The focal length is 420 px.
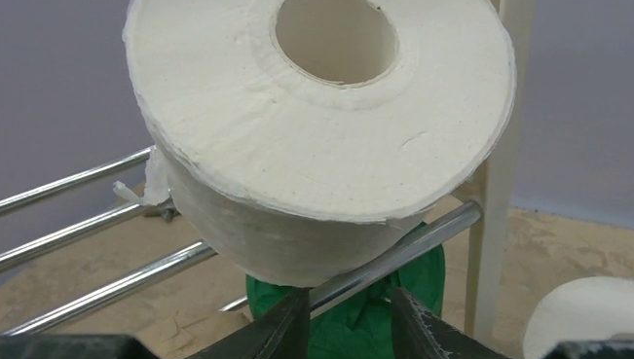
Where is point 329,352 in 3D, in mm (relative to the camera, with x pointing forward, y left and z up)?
(194, -6, -81)

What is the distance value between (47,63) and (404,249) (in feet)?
1.712

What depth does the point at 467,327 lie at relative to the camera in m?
0.235

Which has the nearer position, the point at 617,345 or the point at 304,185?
the point at 617,345

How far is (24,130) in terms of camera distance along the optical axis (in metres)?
0.512

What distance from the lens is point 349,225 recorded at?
110 millimetres

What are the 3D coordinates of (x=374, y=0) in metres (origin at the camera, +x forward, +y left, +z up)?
(0.128, -0.018, 0.054)

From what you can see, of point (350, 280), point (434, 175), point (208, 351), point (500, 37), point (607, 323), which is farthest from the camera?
point (607, 323)

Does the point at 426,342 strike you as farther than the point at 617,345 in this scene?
Yes

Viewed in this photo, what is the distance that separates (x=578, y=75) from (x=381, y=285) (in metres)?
0.296

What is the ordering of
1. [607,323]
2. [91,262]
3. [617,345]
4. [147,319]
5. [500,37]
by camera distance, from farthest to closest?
[91,262] > [147,319] > [607,323] > [500,37] > [617,345]

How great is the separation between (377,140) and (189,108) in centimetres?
4.7

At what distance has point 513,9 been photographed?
13.4 cm

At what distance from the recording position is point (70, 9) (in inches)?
20.92

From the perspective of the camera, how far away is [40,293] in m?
0.471

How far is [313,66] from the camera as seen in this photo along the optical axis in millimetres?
141

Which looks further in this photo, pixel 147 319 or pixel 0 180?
pixel 0 180

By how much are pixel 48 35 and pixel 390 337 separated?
52.9 cm

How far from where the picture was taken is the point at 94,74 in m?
0.568

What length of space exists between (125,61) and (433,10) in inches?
22.22

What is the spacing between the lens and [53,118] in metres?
0.535

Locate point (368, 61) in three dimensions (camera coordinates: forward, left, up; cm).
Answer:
(13.4, -1.7, 3.7)
